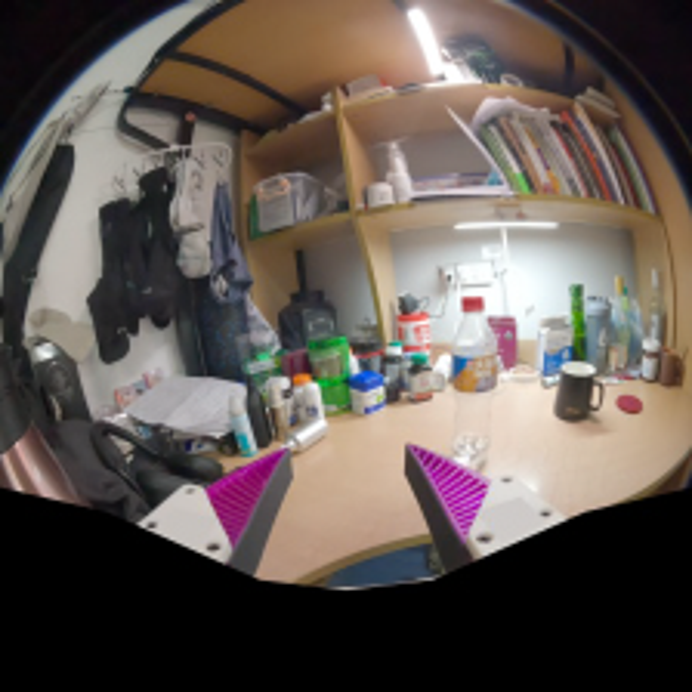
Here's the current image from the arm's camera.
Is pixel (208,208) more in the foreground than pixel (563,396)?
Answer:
No.
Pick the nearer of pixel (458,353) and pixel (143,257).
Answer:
pixel (458,353)
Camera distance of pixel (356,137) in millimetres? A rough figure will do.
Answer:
651
